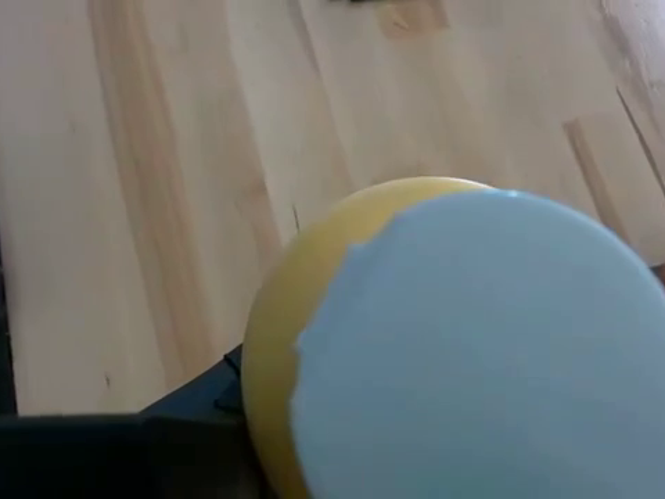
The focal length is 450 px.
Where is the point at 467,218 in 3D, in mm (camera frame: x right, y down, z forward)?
(17, -4, 54)

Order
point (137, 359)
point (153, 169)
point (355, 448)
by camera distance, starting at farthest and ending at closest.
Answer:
point (153, 169)
point (137, 359)
point (355, 448)

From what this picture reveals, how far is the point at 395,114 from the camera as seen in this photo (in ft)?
0.854

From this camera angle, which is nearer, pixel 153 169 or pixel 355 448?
pixel 355 448

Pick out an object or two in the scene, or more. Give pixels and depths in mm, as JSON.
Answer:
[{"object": "white cap", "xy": [498, 348], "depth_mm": 51}]

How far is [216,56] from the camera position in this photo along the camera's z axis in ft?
0.888

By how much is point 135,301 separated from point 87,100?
120mm

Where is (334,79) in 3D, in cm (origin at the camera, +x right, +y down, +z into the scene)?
(0.2, -10.0, 26.6)

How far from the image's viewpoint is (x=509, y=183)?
0.818 ft

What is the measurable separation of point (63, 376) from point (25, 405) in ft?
0.067

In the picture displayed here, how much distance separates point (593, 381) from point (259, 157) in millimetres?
228

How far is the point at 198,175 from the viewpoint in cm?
25.4

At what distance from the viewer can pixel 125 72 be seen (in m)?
0.269

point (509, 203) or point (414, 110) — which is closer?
point (509, 203)

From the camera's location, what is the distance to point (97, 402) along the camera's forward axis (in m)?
0.229

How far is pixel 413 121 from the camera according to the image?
0.259m

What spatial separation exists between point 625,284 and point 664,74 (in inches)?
11.70

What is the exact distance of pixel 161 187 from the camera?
0.253m
